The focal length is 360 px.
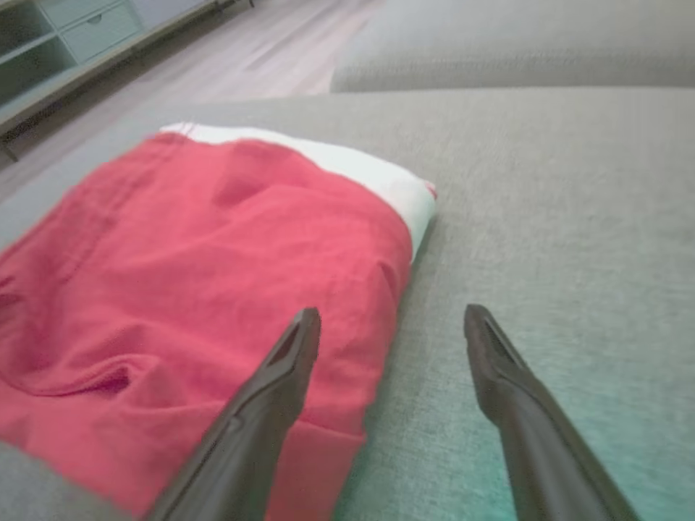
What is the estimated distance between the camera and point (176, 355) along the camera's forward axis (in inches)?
4.68

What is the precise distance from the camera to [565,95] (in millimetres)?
239

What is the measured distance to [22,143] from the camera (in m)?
1.957

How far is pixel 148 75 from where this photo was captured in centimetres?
221.9

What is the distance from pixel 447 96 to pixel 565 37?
0.232 m

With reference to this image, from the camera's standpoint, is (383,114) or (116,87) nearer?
(383,114)

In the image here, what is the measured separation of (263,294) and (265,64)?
1964mm

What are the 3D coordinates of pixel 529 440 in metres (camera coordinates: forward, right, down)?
(0.060, 0.034, 0.033)

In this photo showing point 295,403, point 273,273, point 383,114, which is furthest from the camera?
point 383,114

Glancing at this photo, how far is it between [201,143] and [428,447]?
0.171 meters

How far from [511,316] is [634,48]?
411 mm

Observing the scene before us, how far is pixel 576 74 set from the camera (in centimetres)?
38.2

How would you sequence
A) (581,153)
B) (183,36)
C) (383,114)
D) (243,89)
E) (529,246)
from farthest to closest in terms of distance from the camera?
1. (183,36)
2. (243,89)
3. (383,114)
4. (581,153)
5. (529,246)

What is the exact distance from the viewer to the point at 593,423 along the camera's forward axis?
9.8 cm

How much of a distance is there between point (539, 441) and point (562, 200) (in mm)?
138

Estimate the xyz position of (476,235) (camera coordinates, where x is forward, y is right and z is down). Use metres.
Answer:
(0.164, 0.060, -0.012)

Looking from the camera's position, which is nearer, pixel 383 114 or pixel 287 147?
pixel 287 147

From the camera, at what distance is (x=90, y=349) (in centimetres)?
12.1

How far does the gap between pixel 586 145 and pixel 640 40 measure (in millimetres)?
294

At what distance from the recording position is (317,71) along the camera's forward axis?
155.1cm

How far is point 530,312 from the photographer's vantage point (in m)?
0.129

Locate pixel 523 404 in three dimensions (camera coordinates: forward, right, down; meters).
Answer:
(0.066, 0.035, 0.029)

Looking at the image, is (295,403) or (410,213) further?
(410,213)
